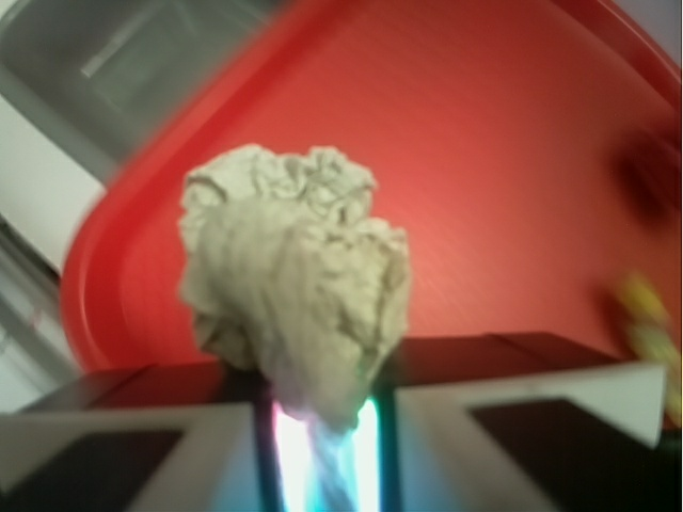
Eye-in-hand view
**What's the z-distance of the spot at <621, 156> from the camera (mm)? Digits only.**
188

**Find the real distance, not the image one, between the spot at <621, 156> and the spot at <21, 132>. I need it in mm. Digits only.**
344

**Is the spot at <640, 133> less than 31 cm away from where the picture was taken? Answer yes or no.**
yes

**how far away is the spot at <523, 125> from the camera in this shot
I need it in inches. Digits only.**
7.5

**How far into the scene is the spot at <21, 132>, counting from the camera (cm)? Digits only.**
18.3

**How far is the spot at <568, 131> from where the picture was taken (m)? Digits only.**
0.191

